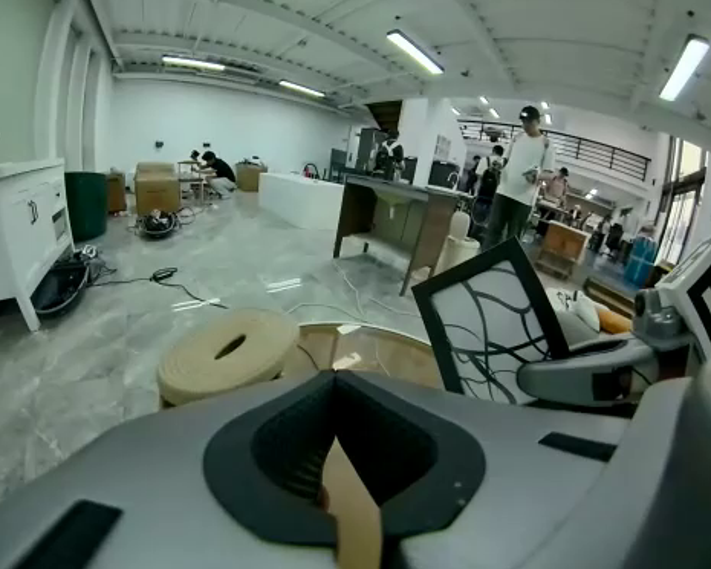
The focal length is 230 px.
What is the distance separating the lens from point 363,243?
8.600 ft

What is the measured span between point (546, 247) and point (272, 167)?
20.478 feet

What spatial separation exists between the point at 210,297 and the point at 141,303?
0.402 meters

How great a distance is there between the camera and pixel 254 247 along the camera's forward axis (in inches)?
77.92

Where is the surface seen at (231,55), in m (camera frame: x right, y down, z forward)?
(-2.140, -4.058, 2.598)

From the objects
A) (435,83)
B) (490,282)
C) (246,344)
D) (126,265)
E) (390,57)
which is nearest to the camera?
(490,282)

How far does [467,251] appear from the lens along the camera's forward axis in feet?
6.373

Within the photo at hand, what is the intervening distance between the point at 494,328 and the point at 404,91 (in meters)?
5.720

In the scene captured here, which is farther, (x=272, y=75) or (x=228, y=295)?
(x=272, y=75)

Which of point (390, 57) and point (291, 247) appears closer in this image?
point (291, 247)

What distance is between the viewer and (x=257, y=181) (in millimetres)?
4779

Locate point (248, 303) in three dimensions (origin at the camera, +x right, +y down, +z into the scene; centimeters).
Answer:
(-60.6, 11.7, 123.4)

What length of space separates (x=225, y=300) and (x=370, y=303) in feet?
2.932

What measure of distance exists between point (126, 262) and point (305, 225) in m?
1.955

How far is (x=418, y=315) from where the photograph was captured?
148.8 cm

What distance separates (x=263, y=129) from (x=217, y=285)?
5426mm

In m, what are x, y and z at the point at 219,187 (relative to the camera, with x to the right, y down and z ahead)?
(-2.570, -1.818, 3.690)

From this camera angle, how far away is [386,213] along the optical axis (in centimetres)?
209.3

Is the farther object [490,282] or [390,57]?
[390,57]

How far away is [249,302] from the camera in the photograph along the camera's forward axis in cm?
125.2

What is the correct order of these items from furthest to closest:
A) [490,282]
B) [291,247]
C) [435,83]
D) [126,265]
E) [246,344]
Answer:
[435,83] → [291,247] → [126,265] → [246,344] → [490,282]

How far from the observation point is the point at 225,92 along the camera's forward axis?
3.756m

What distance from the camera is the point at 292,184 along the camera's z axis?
2696mm
